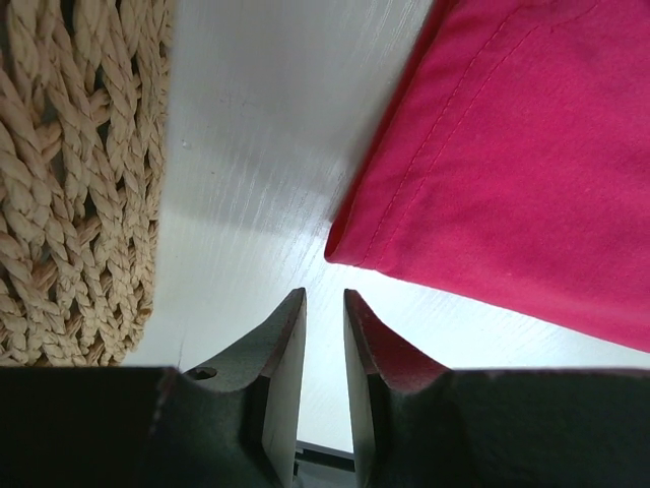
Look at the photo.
the cloth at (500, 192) distance along gripper axis	2.1 cm
the cloth side relative to gripper (left/right)	Right
